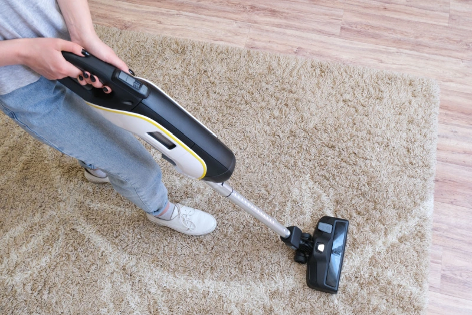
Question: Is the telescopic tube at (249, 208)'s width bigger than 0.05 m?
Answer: Nope.

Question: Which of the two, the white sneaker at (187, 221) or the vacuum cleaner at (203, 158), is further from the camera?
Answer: The white sneaker.

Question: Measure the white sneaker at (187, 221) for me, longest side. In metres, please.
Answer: About 0.23 m.

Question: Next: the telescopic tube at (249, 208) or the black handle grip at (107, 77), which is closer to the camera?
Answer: The black handle grip.

